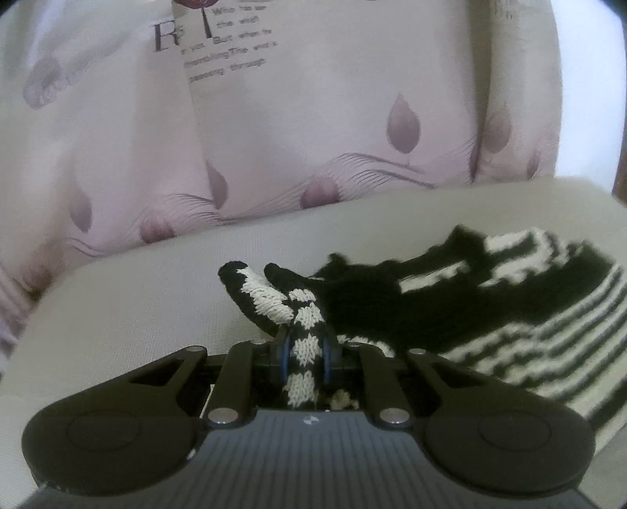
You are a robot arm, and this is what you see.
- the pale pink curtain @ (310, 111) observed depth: 0.333 m
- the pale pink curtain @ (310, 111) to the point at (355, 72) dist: 0.081 m
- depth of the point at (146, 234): 0.412 m
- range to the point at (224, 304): 0.290 m
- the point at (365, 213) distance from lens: 0.393 m
